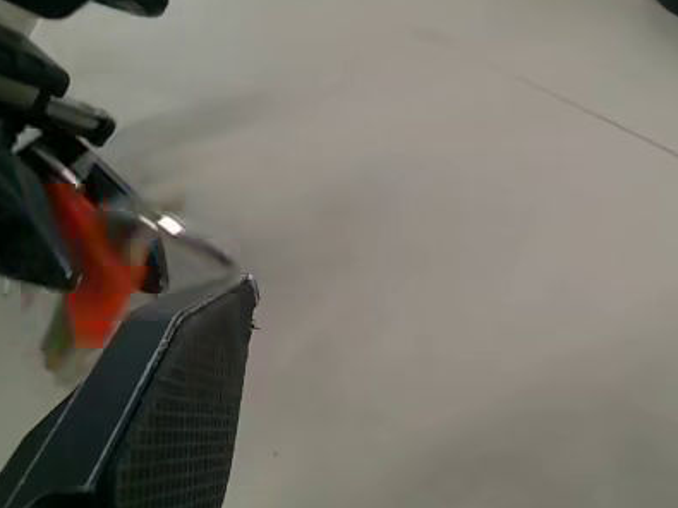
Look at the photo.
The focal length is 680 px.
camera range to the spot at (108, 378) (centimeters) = 7.1
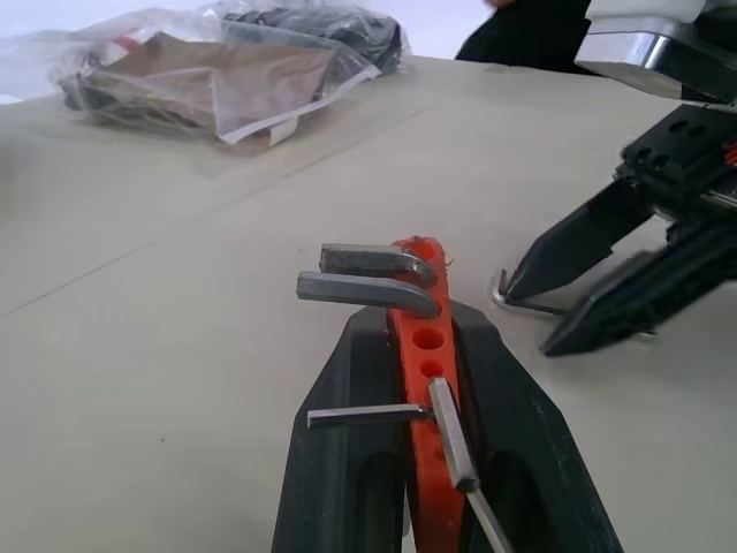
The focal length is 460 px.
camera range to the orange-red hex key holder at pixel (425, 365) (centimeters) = 6.7
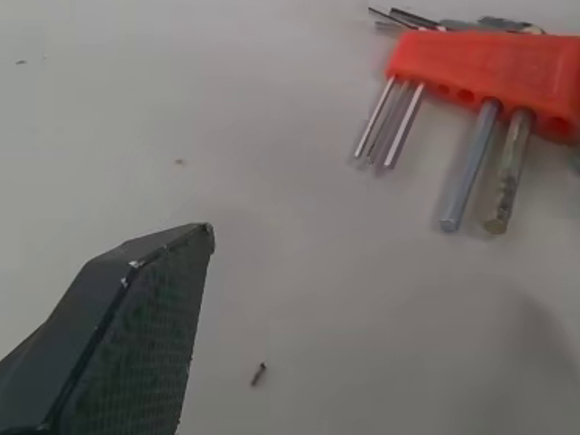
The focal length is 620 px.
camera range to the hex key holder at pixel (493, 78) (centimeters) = 14.4
